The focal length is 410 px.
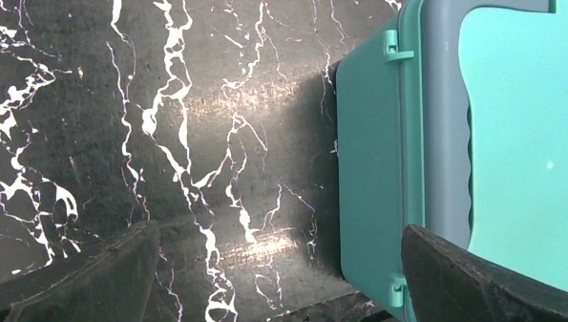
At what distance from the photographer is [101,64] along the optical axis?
32.9 centimetres

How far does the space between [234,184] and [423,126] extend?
174 mm

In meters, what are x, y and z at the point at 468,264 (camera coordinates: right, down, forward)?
(0.046, 0.026, 0.101)

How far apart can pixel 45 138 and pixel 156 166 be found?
0.085 metres

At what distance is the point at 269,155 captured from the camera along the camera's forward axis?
1.170 ft

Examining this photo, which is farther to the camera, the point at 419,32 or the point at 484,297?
the point at 419,32

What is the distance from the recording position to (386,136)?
263 millimetres

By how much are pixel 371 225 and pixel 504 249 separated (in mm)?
89

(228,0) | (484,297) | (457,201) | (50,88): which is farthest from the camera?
(228,0)

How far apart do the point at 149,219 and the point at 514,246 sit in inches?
10.25

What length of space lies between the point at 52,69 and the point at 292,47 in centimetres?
19.3

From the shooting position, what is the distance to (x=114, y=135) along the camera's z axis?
0.329 m

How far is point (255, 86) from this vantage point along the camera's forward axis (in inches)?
14.01

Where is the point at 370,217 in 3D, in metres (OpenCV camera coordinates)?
(0.062, 0.040, 0.293)

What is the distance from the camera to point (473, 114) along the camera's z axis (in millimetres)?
224

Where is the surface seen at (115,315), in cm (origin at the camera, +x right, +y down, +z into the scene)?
(-4.6, 4.2, 11.0)

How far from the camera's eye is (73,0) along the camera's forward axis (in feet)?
1.070

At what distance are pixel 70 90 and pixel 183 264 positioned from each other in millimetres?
164

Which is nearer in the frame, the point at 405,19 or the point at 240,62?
the point at 405,19

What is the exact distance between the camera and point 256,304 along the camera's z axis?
349mm

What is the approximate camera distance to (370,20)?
38.2 centimetres

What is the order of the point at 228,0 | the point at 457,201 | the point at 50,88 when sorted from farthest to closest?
1. the point at 228,0
2. the point at 50,88
3. the point at 457,201

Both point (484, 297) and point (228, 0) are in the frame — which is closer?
point (484, 297)
